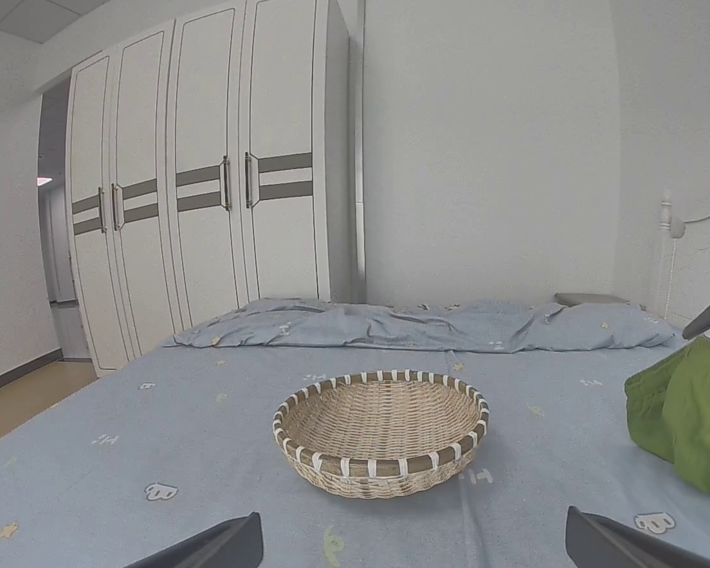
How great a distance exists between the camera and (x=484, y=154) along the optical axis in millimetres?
1781

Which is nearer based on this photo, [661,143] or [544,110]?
[661,143]

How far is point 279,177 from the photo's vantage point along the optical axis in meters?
1.448

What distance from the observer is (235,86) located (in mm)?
1429

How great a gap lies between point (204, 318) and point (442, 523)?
5.131 ft

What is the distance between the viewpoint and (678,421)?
0.247 metres

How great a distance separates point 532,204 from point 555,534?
186.7cm

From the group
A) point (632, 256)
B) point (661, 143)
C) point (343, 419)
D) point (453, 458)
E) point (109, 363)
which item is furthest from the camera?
point (109, 363)

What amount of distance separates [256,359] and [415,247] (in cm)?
127.2

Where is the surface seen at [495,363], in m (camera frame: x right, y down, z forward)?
(0.334, 0.184, 0.732)

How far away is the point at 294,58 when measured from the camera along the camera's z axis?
1.372 meters

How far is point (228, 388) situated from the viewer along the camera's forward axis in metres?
0.685

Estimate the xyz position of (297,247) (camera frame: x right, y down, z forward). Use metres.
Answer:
(-0.249, -0.158, 1.478)

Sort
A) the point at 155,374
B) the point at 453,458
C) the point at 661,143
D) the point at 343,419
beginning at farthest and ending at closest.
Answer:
the point at 661,143, the point at 155,374, the point at 343,419, the point at 453,458

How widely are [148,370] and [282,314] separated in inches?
17.74

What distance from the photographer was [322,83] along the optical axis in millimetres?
1370

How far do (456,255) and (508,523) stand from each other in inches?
67.32

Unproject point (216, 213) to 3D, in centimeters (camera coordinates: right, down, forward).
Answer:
(-63.0, -33.2, 151.6)

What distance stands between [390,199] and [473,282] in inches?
26.36

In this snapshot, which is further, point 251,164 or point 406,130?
point 406,130

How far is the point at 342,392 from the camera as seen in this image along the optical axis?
0.525 m

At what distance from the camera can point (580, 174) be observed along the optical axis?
1.681m

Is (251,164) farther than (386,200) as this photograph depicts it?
No
